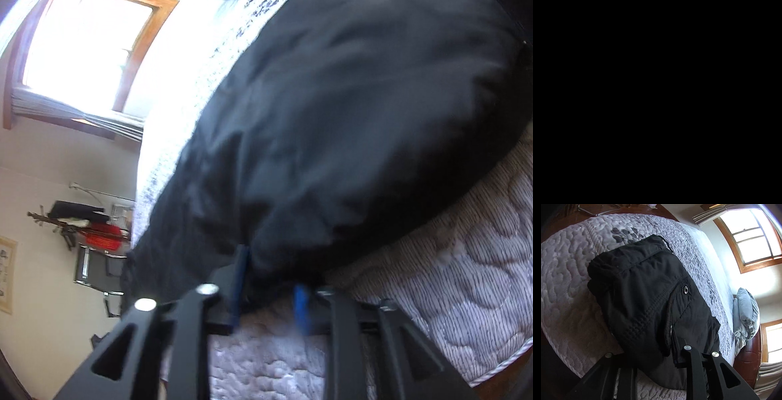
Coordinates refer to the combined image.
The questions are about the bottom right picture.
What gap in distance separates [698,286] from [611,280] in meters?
0.33

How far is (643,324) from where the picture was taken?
91mm

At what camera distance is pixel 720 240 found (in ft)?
4.01

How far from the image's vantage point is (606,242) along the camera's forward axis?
11.9 cm

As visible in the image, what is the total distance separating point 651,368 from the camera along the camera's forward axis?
92 millimetres

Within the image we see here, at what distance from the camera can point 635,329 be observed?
0.09 metres

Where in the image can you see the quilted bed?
[571,279]

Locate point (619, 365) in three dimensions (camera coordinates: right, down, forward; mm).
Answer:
(-37, 52, 62)

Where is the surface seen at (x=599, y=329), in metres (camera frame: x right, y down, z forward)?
(-0.089, 0.033, 0.108)

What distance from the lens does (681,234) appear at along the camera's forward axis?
0.39m

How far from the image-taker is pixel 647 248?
4.83 inches

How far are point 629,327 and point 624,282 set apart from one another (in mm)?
45

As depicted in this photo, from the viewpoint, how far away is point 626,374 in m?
0.05

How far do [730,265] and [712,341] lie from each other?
2.05 meters

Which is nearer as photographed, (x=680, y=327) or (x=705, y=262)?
(x=680, y=327)

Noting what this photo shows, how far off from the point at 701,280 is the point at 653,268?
0.34 m

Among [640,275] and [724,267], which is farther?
[724,267]

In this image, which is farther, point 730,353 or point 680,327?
point 730,353
